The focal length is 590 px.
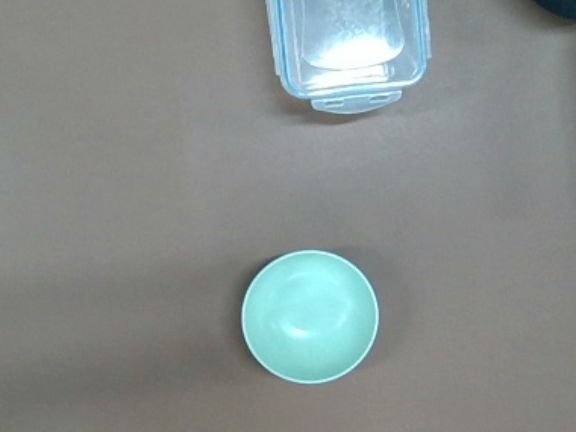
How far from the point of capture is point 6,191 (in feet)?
2.012

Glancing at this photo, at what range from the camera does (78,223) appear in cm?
61.1

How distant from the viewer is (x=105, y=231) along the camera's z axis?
612 millimetres

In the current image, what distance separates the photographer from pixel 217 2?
0.597 meters

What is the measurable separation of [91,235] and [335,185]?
25.9cm

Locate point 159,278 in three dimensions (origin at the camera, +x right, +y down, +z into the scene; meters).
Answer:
(-0.135, 0.066, 0.615)

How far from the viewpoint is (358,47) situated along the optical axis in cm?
55.9

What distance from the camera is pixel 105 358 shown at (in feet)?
2.034

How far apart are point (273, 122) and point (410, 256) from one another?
0.198 metres

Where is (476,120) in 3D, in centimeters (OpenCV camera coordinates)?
(19.1, -9.6, 60.5)

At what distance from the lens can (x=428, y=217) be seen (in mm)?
610

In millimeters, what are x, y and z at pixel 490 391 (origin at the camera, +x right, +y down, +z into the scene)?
(219, 190, 620)

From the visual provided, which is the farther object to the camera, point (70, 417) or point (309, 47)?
point (70, 417)

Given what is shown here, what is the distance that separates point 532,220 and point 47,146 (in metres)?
0.506

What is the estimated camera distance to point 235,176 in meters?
0.607

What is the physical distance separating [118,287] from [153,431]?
164 millimetres

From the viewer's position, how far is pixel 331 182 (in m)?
0.608

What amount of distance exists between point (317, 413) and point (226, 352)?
11.9cm

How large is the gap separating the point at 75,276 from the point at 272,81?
0.947 feet

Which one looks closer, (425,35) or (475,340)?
(425,35)

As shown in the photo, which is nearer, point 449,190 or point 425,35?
point 425,35
